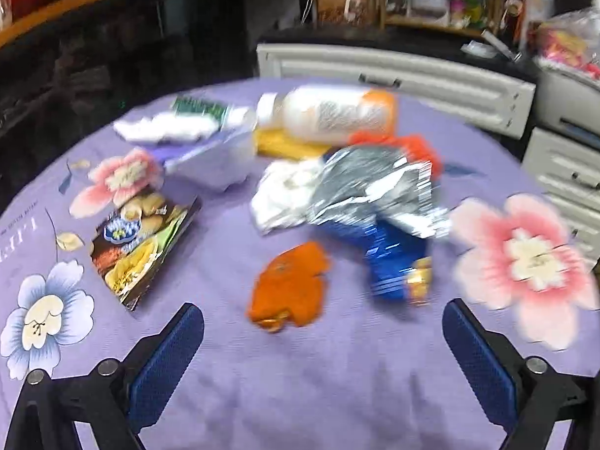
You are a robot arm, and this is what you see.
Prompt: To centre the blue snack bag at (392, 262), which direction would be productive to pan, right or left?
Response: right

Prompt: A scan reads the image's pixels row by row starting from the bottom. Which does it reach first, the bottle at (328, 114) or the crumpled orange wrapper?
Response: the crumpled orange wrapper

Prompt: To shift a zoomed-in viewing window from the crumpled orange wrapper over to the flat food packet at (146, 242), would the window move right or left?
Response: left

Prompt: Which side of the crumpled orange wrapper is the flat food packet at (146, 242) not on, right or left?
Response: right

